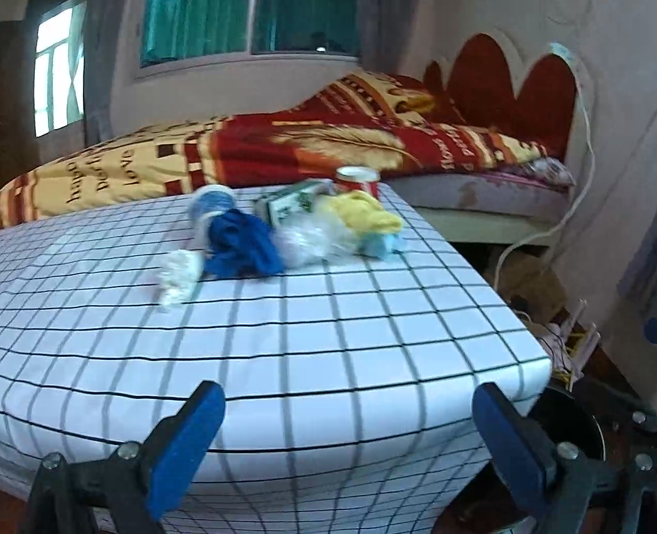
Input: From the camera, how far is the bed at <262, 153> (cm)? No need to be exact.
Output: 64 centimetres.
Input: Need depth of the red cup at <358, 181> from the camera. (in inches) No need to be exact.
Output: Close to 15 inches.
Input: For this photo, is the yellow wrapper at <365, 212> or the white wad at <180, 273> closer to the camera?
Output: Looks like the white wad.
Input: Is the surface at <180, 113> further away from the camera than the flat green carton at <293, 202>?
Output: Yep
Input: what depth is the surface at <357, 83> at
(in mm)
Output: It's about 1519 millimetres away.
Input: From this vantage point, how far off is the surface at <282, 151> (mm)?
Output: That's 643 millimetres.
